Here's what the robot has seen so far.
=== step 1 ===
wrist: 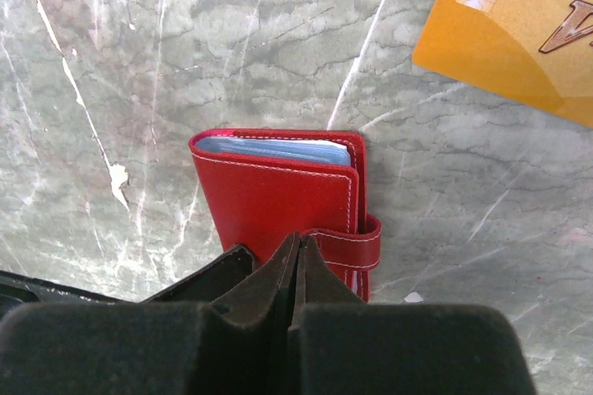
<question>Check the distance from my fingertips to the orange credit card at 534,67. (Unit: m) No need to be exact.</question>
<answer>roughly 0.10 meters</answer>
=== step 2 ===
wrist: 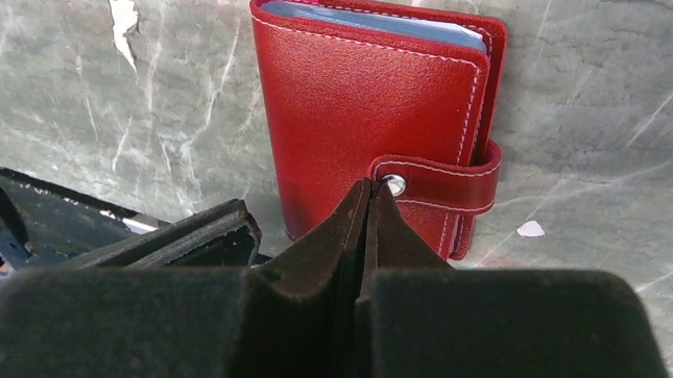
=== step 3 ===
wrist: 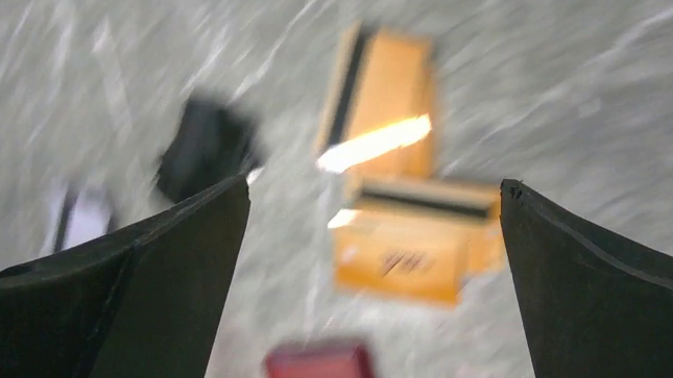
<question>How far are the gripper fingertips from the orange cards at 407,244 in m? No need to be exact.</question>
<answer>roughly 0.15 meters</answer>
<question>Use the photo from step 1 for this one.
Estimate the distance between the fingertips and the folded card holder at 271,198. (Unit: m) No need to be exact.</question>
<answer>roughly 0.02 meters</answer>
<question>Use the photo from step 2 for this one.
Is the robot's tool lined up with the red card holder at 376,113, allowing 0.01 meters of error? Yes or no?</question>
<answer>no</answer>
